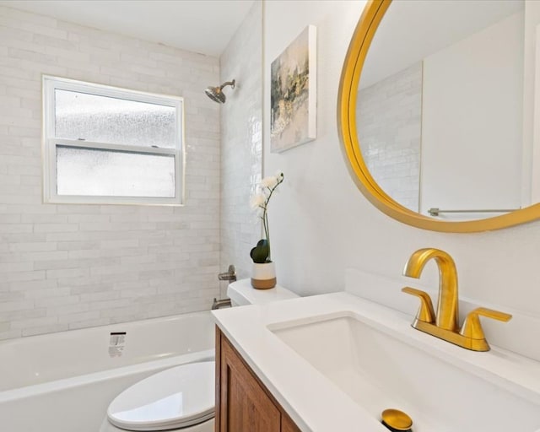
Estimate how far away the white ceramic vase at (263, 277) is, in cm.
137.7
